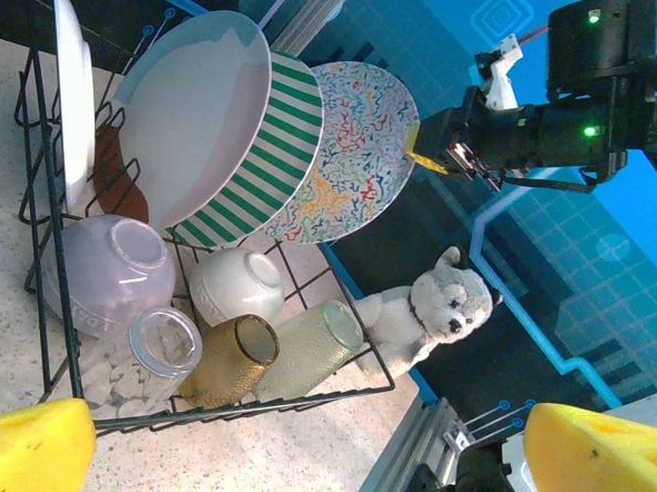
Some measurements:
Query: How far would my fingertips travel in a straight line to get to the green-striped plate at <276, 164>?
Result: 39.7 centimeters.
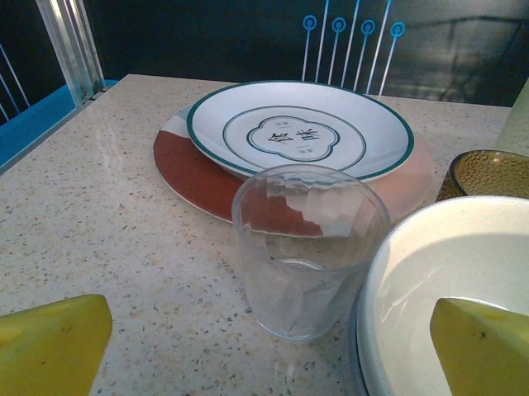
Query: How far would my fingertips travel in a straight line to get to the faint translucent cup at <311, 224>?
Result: 11.7 centimeters.
